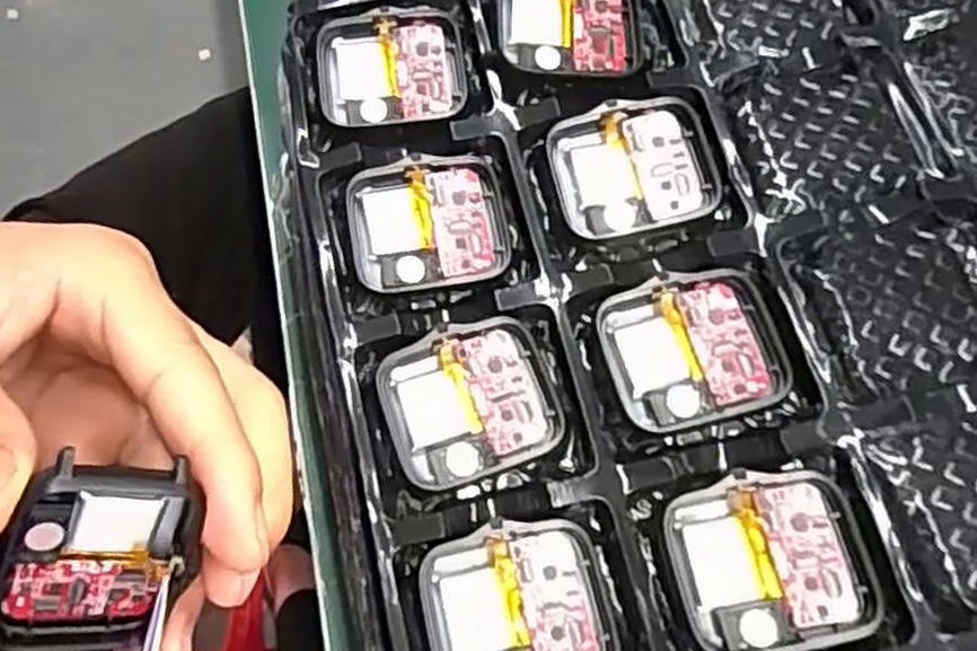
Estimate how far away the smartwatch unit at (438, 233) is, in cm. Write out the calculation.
Edge pixels: (348, 227), (509, 227)
Real size ≈ 4.4 cm
Apparent size = 509 - 348 = 161 px
Focal length ≈ 860 px
Distance from the camera = focal length * real size / apparent size = 860 * 4.4 / 161 = 23.5 cm
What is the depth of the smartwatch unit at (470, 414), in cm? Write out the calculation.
Edge pixels: (388, 431), (549, 370)
Real size ≈ 4.4 cm
Apparent size = sqrt((549 - 388)^2 + (431 - 370)^2) = 172 px
Distance from the camera = focal length * real size / apparent size = 860 * 4.4 / 172 = 22.0 cm
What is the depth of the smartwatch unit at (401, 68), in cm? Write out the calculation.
Edge pixels: (317, 68), (466, 68)
Real size ≈ 4.5 cm
Apparent size = 466 - 317 = 149 px
Distance from the camera = focal length * real size / apparent size = 860 * 4.5 / 149 = 26.0 cm
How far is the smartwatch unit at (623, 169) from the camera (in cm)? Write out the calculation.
Edge pixels: (555, 187), (710, 149)
Real size ≈ 4.5 cm
Apparent size = sqrt((710 - 555)^2 + (187 - 149)^2) = 160 px
Distance from the camera = focal length * real size / apparent size = 860 * 4.5 / 160 = 24.2 cm
